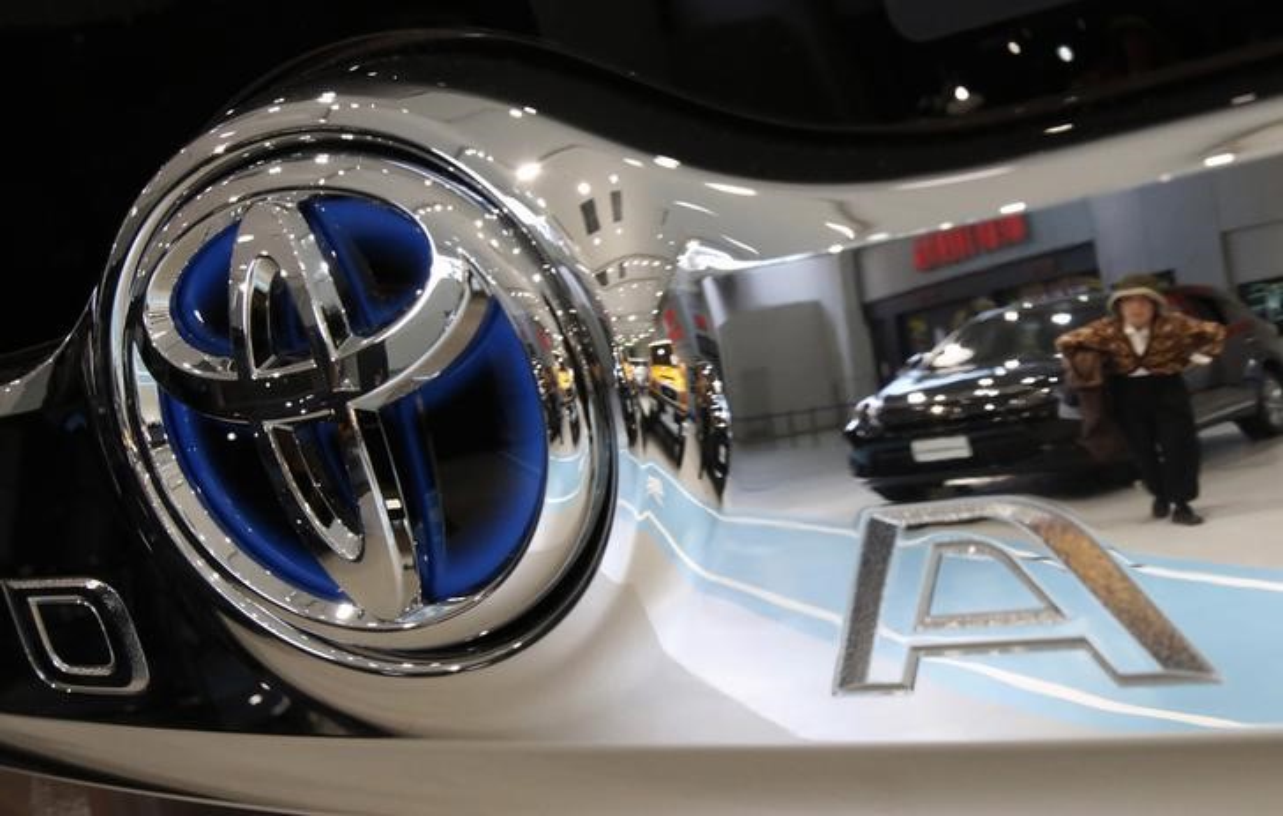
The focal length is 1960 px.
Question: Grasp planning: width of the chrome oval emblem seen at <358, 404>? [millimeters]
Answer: Looks like 129 mm.

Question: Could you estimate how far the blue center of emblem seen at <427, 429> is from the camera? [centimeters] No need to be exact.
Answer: About 42 cm.

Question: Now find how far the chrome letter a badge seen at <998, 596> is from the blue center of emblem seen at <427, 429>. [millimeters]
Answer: About 127 mm apart.

